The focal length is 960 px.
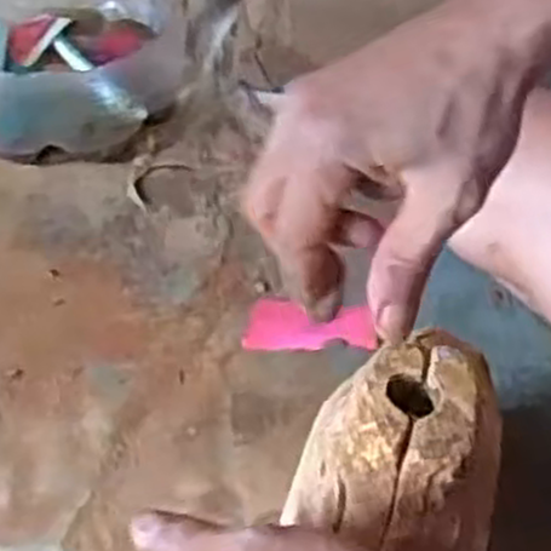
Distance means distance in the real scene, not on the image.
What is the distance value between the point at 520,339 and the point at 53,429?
1.271 feet

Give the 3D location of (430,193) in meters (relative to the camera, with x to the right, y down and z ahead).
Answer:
(0.060, -0.032, 0.365)

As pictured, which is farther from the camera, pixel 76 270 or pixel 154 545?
pixel 76 270

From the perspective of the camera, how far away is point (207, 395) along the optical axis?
30.65 inches

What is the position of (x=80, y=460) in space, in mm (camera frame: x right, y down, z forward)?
(-141, 134, 738)

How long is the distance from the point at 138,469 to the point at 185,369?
9.2 cm

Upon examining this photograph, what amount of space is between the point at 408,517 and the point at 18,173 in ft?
1.884

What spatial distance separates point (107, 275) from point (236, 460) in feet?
0.680

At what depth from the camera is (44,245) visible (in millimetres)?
862

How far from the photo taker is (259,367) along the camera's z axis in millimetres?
797

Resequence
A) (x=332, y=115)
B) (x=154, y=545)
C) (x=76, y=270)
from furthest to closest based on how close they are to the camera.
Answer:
(x=76, y=270) → (x=154, y=545) → (x=332, y=115)

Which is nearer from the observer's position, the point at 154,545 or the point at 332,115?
the point at 332,115

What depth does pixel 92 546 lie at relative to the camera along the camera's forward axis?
2.304 ft

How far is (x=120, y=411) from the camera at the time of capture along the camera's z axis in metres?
0.762

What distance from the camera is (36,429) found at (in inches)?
29.59

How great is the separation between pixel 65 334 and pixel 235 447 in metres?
0.170

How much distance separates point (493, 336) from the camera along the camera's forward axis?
832mm

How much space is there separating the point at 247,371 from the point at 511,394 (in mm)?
215

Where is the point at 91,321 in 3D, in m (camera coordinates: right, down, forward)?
(-0.149, 0.036, 0.812)

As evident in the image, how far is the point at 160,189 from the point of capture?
0.918 metres

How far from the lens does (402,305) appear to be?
1.240 ft

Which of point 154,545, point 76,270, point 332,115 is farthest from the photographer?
point 76,270
